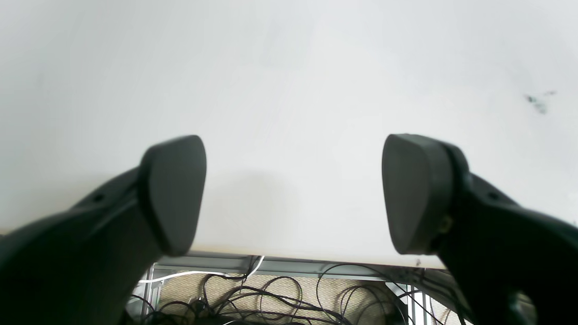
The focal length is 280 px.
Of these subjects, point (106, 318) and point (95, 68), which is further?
point (95, 68)

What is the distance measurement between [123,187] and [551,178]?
0.20 m

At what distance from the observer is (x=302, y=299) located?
84.4cm

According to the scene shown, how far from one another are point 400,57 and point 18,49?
0.30 meters

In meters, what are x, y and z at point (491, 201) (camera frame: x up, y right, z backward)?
(-0.009, 0.048, -0.063)

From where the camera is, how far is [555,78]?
15.9 cm

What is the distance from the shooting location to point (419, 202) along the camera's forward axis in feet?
0.24

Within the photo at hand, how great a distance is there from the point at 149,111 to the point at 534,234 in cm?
21.8

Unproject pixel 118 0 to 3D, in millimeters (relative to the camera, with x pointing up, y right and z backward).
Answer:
(131, -137, -236)

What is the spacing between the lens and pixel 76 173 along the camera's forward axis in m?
0.20

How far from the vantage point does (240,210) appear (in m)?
0.17

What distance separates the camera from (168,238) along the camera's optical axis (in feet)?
0.27

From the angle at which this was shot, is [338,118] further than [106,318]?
Yes

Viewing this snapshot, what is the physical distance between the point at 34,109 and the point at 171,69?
11.4cm

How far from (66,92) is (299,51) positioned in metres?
0.18

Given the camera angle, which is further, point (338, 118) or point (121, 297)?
point (338, 118)

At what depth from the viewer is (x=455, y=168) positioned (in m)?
0.07

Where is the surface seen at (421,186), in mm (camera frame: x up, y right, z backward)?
(-6, 35, -72)

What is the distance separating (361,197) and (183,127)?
128 millimetres

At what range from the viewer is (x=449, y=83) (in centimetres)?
17.0

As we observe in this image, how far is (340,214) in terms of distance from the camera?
6.40 inches
